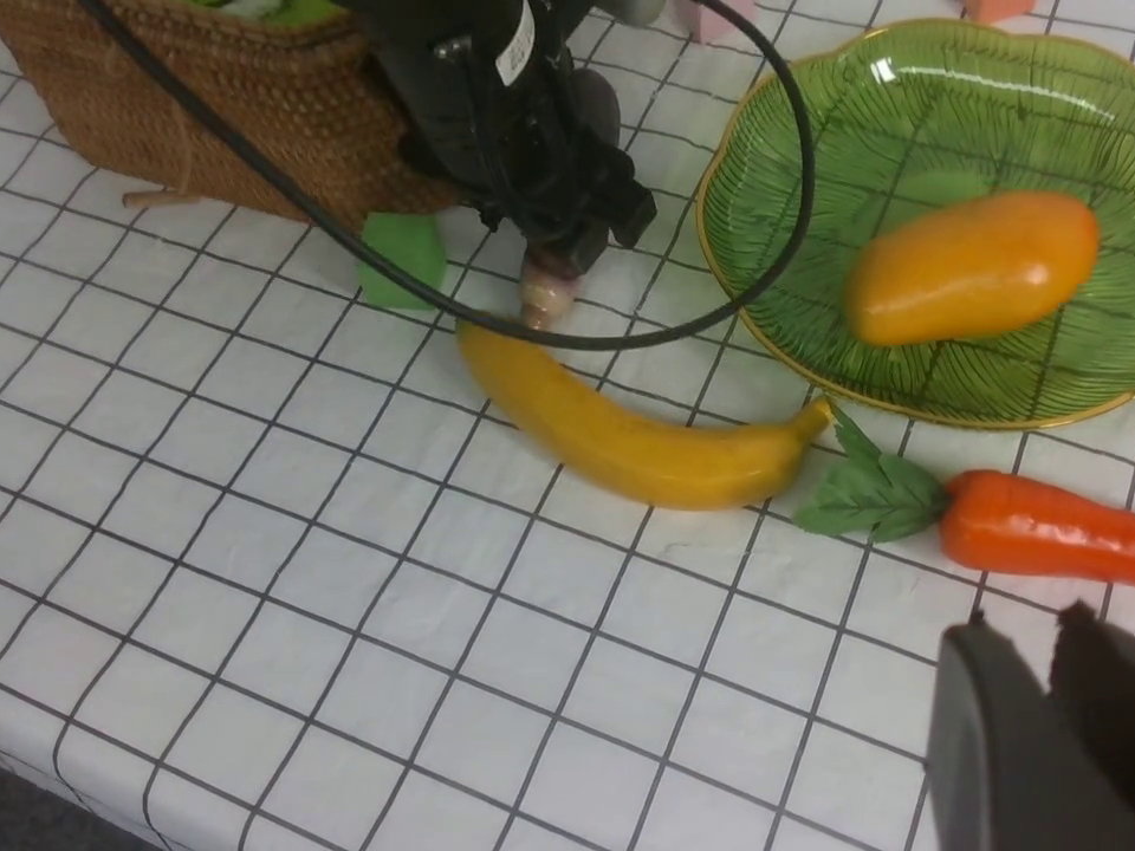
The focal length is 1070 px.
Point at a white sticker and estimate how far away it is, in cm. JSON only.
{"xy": [514, 57], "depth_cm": 38.1}
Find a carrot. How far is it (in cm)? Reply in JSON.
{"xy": [1018, 527], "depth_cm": 42.8}
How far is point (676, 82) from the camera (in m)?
0.63
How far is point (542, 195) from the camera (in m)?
0.43
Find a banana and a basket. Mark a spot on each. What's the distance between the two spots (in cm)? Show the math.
Banana: pixel (682, 468), depth: about 46.2 cm
Basket: pixel (278, 75), depth: about 48.9 cm
Gap in the image plane: about 25.5 cm
Depth gap = 48.9 - 46.2 = 2.7 cm
Distance = sqrt(gap in the image plane^2 + depth gap^2) = sqrt(25.5^2 + 2.7^2) = 25.6 cm
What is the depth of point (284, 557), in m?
0.49
